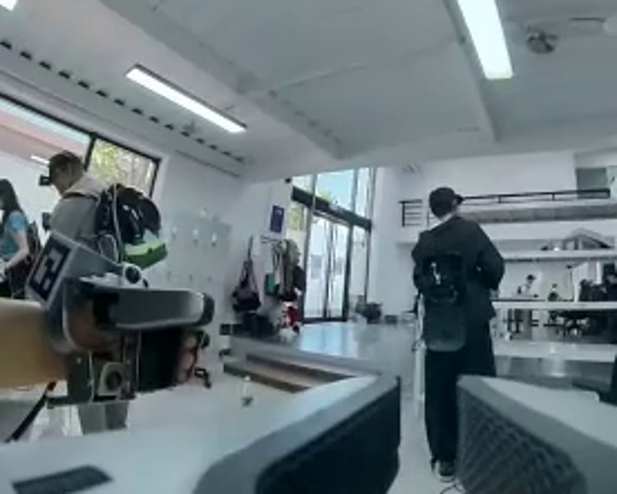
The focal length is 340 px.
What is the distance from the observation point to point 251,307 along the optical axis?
527.6 centimetres

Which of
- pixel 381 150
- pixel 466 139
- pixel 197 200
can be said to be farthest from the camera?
pixel 197 200

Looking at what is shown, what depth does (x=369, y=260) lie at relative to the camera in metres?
6.08

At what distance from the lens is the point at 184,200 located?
459.9 centimetres

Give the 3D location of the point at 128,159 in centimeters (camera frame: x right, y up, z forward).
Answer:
(-233.1, 103.5, 429.9)

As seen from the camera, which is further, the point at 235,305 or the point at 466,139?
the point at 235,305

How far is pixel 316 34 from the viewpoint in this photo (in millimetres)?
2224

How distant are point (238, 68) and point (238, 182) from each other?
2464 millimetres

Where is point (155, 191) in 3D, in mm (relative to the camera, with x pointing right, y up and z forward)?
(-2010, 680, 4492)

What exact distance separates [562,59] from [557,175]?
425.9cm

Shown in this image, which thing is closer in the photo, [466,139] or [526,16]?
[526,16]

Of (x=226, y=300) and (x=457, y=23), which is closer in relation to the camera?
(x=457, y=23)

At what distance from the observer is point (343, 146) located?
162.12 inches

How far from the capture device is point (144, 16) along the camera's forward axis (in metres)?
2.15

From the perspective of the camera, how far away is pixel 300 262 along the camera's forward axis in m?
5.76

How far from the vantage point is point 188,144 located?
458.2 centimetres

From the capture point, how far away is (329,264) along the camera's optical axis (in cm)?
605.6

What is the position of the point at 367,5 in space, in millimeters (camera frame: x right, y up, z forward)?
(285, 1532, 1835)

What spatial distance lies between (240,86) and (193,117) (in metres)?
1.28

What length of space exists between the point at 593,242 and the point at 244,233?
4.59m

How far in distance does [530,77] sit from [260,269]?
446.4 cm

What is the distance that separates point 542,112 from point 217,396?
4.15 metres

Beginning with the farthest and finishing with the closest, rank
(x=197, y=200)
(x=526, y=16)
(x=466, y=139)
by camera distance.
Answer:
(x=197, y=200), (x=466, y=139), (x=526, y=16)
